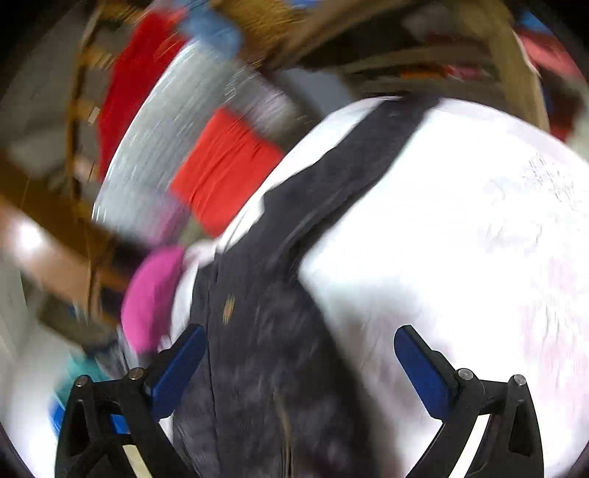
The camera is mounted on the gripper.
Operator: Depth reading at the spot at pixel (109, 241)? Measure in mm. Answer in JSON.
Robot: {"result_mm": 866}
Operator: Quick one: depth of the spot at pixel (177, 142)? Measure in mm. Answer in JSON.
Robot: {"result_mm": 745}
Operator: How far is the spot at pixel (186, 268) from me, looking through this camera? Measure in mm. Answer in JSON.
Robot: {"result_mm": 659}
Operator: Find the distance between the spot at pixel (390, 182) and the camera. Measure in mm. Answer in JSON.
Robot: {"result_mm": 267}
Operator: What's the depth of the spot at pixel (431, 117) in this frame? Measure in mm. Answer in JSON.
Robot: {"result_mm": 255}
Operator: If I drew a straight line from the spot at pixel (216, 138) to the spot at pixel (324, 136), how long would it be? Measure in mm. Answer in JSON.
Robot: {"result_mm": 473}
Operator: The spot at pixel (324, 136) is how far from the camera? Measure in mm. Answer in JSON.
Robot: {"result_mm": 469}
